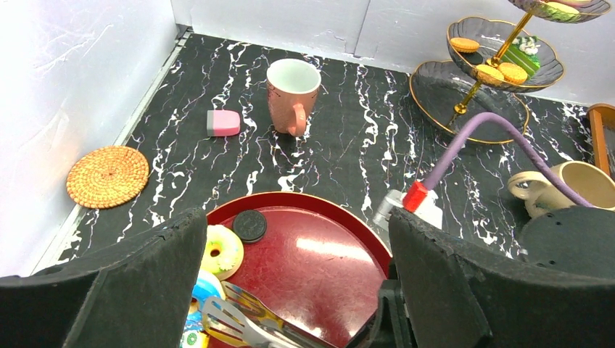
Prompt: position of the beige mug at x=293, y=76 wrt camera, x right, y down, z forward, units meters?
Response: (-0.013, -0.152, 0.475)

